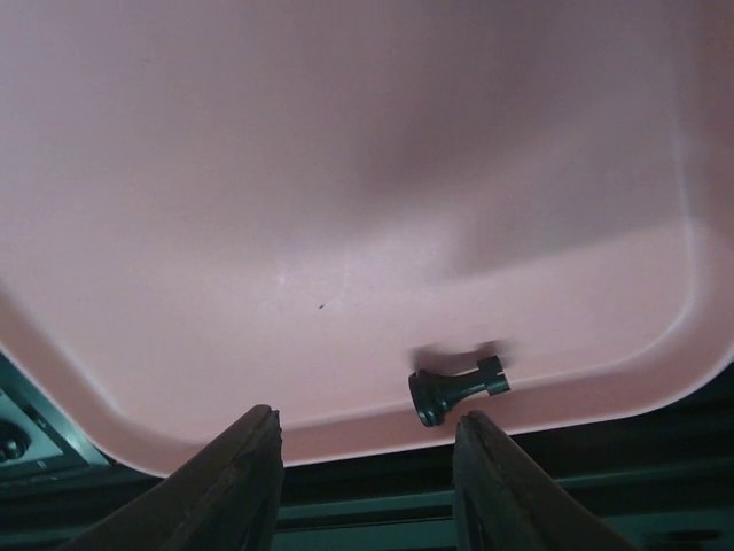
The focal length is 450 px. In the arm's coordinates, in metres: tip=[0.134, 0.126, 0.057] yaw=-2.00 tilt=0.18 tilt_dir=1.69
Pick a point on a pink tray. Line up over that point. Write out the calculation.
Pink tray: at (273, 203)
Where the gripper would land: (397, 308)
Error right in the picture ≈ -0.035 m
Error up in the picture ≈ 0.031 m
Picture right, in the arm's axes = (cos(yaw), sin(yaw)) = (cos(-2.00), sin(-2.00)) = (-0.416, -0.909)
Picture up, in the arm's axes = (-sin(yaw), cos(yaw)) = (0.909, -0.416)
Move = error right × picture right + error up × picture up = -0.035 × (-0.416, -0.909) + 0.031 × (0.909, -0.416) = (0.043, 0.019) m
Goal = tip + move = (0.134, 0.126) + (0.043, 0.019) = (0.177, 0.145) m
Distance to move = √(0.043² + 0.019²) = 0.047 m
Lined up already (within 0.02 m)? 0.047 ≥ 0.02, so no
